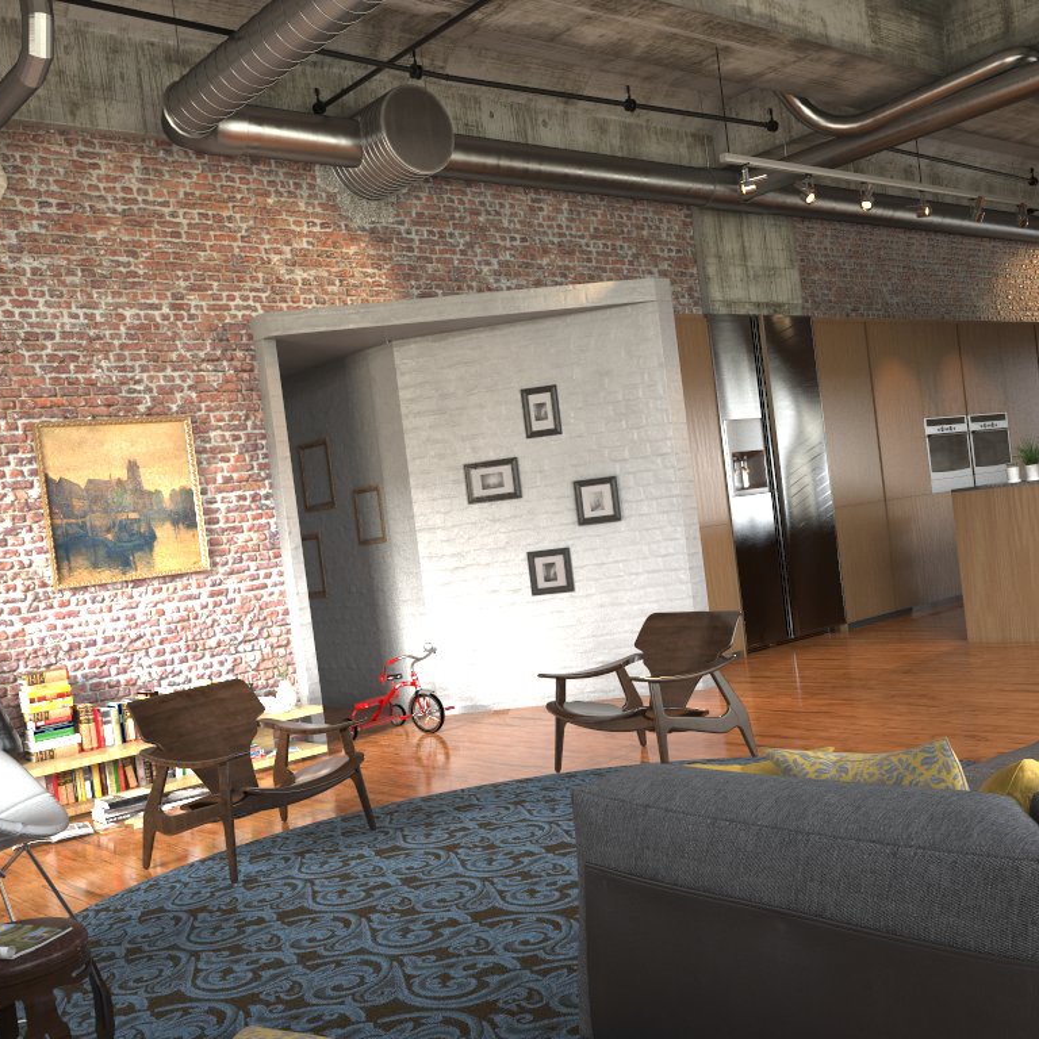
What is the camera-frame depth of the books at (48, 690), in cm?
734.4
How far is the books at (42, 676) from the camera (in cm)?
735.8
